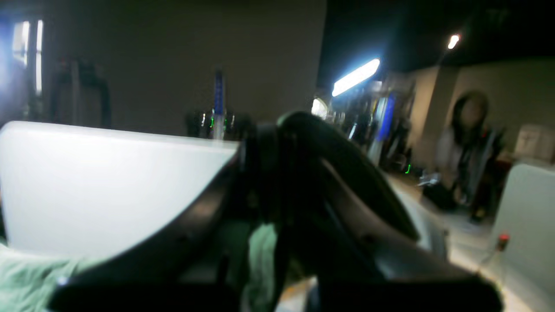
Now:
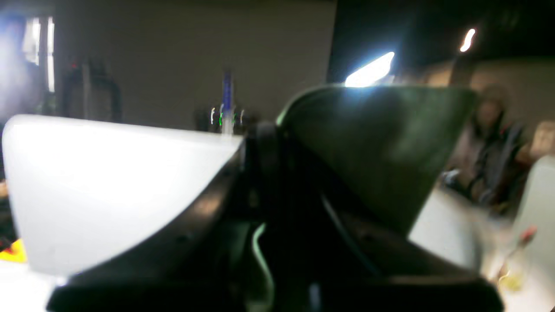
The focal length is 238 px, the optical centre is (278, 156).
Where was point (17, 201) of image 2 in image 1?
[10, 201]
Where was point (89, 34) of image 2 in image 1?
[78, 33]
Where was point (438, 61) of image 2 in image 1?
[422, 67]
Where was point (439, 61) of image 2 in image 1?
[423, 67]
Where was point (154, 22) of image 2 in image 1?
[145, 22]
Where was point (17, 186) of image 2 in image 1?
[10, 186]
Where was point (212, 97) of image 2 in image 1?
[203, 99]
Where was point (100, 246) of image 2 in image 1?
[94, 245]
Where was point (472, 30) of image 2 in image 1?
[457, 36]
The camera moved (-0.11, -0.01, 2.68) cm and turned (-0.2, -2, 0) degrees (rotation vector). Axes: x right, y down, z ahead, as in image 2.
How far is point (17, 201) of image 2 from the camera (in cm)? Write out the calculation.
Same point in image 1: (10, 201)
Lens distortion: too large to triangulate
Estimated depth ≈ 59.3 cm
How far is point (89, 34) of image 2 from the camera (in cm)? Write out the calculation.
Same point in image 1: (78, 33)
Lens distortion: small
With the camera's turn undone = (78, 33) rotated by (0.2, 2, 0) degrees = (91, 35)
Disparity in x = 91 − 89 = 2 px, too small to triangulate
Estimated depth ≈ 222.4 cm
